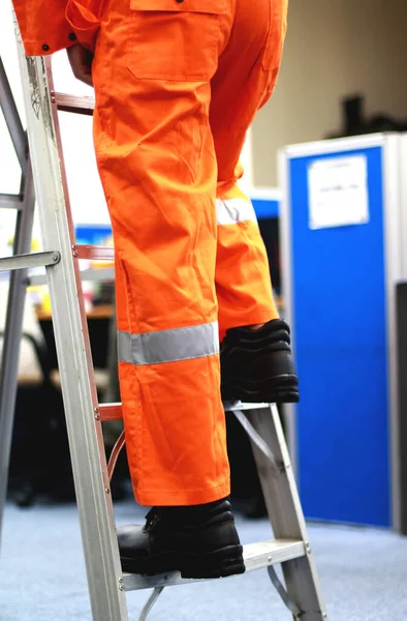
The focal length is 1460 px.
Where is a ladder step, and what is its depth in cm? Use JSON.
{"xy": [251, 562], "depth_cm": 274.6}
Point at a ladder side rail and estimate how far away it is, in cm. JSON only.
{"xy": [286, 514], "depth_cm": 299.3}
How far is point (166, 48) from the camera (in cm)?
246.9
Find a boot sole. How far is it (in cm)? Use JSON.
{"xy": [190, 564], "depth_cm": 251.4}
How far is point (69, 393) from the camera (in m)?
2.584
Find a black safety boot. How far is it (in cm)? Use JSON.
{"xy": [184, 542], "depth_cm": 251.5}
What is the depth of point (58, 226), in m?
2.636
